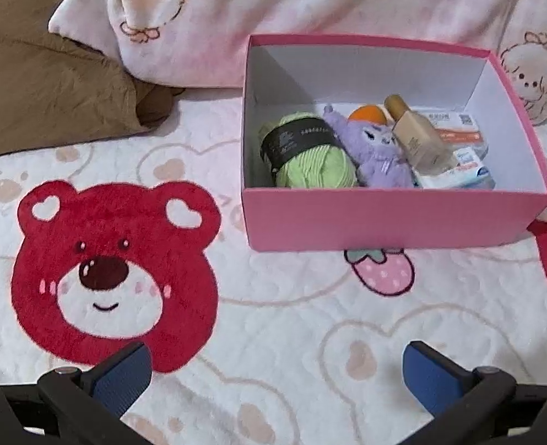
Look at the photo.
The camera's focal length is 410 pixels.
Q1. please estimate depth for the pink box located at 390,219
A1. The pink box located at 390,219 sits about 13.1 in away.

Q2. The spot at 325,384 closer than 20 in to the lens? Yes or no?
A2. Yes.

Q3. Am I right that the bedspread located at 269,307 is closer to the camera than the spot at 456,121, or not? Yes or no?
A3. Yes.

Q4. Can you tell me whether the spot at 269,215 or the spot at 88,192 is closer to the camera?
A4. I'd say the spot at 269,215.

